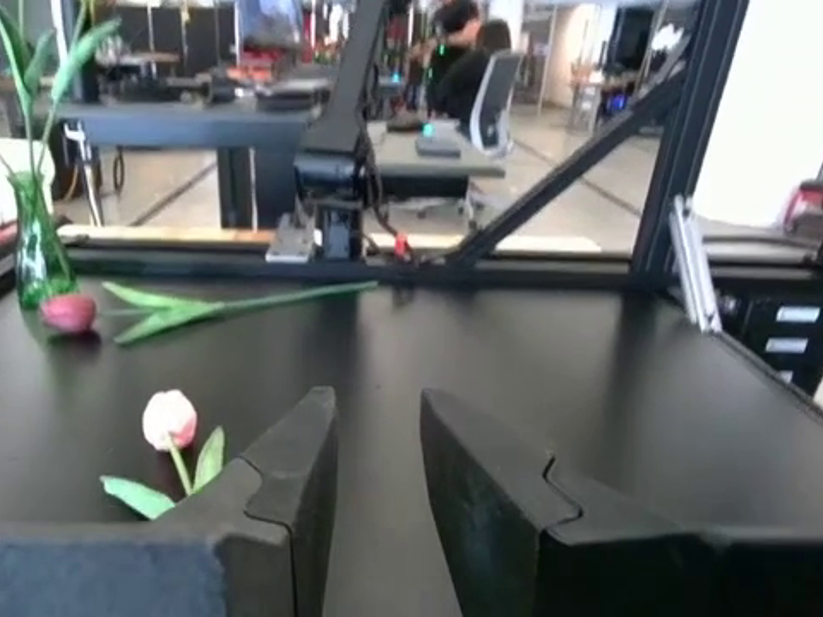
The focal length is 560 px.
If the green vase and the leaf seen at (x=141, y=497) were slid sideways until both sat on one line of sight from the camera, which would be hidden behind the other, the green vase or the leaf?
the green vase
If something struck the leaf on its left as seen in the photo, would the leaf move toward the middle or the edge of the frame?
the middle
